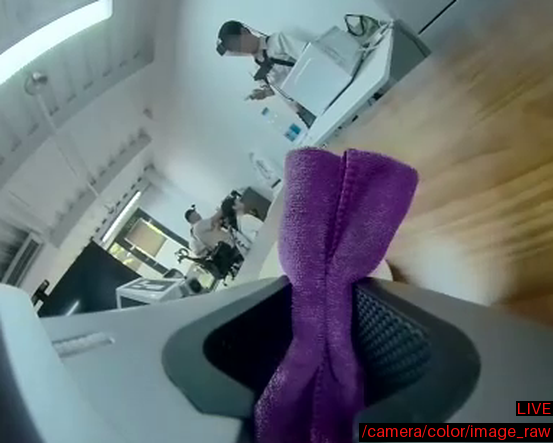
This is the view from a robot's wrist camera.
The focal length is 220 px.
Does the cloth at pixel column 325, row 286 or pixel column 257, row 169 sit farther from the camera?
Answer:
pixel column 257, row 169
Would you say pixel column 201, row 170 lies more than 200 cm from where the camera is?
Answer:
yes
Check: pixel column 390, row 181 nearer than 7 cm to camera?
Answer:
no
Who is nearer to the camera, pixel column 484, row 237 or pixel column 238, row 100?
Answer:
pixel column 484, row 237
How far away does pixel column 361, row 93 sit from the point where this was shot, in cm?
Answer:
about 55.9 cm
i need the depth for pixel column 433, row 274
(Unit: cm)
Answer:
about 14.7 cm
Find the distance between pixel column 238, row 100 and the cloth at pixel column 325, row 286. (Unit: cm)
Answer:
about 256.7 cm
